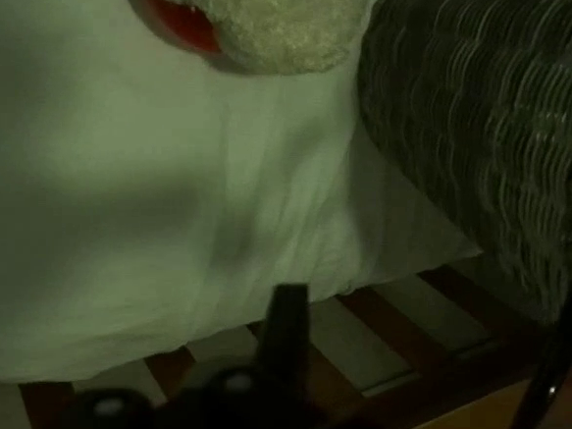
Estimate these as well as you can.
> Need to know how much deeper pixel (47, 301) is than pixel (513, 180). In mm, please.
158
> Estimate depth: pixel (55, 241). In mm, please.
520
> Less than 350 mm between the lens and pixel (156, 45)? Answer yes or no.
no
